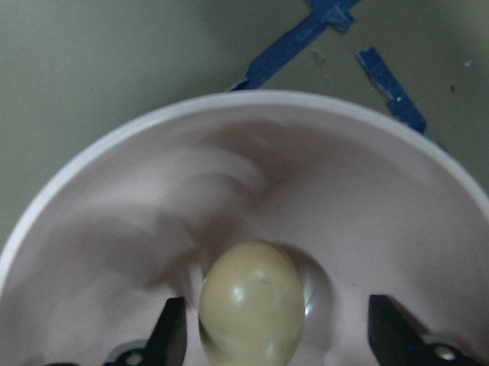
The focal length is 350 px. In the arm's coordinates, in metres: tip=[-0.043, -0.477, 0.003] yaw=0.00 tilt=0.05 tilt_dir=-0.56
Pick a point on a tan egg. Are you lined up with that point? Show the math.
Tan egg: at (252, 297)
Where the gripper would land: (274, 311)
Gap right in the image ≈ -0.011 m
Gap up in the image ≈ 0.021 m
Image right, in the arm's axes = (cos(yaw), sin(yaw)) = (cos(0.00), sin(0.00)) = (1.000, 0.000)
Image up, in the arm's axes = (-sin(yaw), cos(yaw)) = (0.000, 1.000)
Move = gap right × image right + gap up × image up = -0.011 × (1.000, 0.000) + 0.021 × (0.000, 1.000) = (-0.011, 0.021) m
Goal = tip + move = (-0.043, -0.477) + (-0.011, 0.021) = (-0.054, -0.456) m
Length of the move = √((-0.011)² + 0.021²) = 0.024 m
Lined up (within 0.02 m)? 0.024 ≥ 0.02, so no
